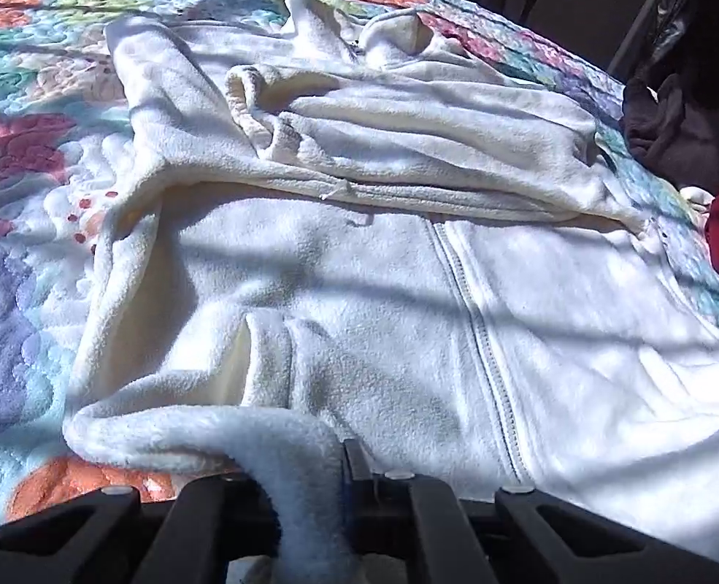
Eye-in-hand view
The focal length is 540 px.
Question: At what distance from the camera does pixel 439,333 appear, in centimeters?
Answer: 33 centimetres.

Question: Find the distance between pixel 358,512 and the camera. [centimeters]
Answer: 10 centimetres.

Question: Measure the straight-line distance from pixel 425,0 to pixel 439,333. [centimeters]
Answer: 70 centimetres.

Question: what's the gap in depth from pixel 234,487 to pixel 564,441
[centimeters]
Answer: 21 centimetres.

